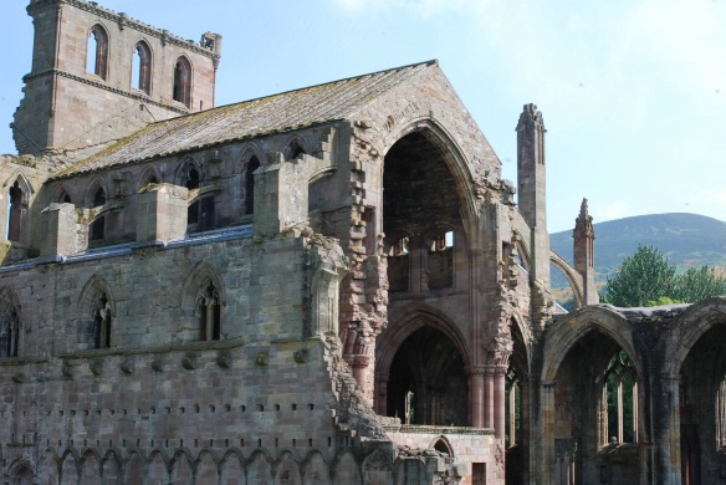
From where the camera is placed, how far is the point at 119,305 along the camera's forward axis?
117ft

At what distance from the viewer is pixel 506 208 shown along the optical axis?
42.7 meters

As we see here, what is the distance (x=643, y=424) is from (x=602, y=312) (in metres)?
4.08

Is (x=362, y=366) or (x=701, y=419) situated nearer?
(x=362, y=366)

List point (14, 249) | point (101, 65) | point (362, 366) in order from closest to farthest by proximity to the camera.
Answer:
1. point (362, 366)
2. point (14, 249)
3. point (101, 65)

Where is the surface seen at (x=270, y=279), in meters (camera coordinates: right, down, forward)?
(-2.35, 0.93, 32.28)

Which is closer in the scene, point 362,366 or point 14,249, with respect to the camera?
point 362,366

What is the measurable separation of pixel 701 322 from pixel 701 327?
166mm

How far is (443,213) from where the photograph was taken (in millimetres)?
42830

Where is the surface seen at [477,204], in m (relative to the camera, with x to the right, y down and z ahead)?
(3.83, -1.26, 42.24)

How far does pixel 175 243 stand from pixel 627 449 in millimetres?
19934

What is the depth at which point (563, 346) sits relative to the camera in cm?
4398

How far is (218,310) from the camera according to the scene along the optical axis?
33.7 metres

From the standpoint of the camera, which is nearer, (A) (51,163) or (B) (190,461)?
(B) (190,461)

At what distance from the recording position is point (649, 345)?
137ft

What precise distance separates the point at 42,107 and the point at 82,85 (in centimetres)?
185

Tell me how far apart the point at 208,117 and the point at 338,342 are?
648 inches

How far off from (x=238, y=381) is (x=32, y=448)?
8166 mm

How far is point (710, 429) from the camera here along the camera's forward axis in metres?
44.4

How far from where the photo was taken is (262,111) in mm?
42491

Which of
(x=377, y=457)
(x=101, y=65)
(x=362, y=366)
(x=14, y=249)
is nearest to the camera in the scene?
(x=377, y=457)

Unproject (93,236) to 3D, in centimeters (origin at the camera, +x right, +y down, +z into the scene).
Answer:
(-869, -18, 4128)

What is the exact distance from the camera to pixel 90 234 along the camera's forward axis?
41.0 meters
